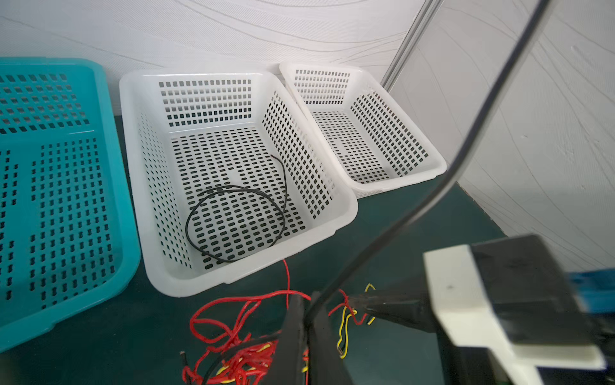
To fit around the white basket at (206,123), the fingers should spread 10.2 inches.
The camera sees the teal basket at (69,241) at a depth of 11.1 inches.
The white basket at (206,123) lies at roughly 17.5 inches from the camera.
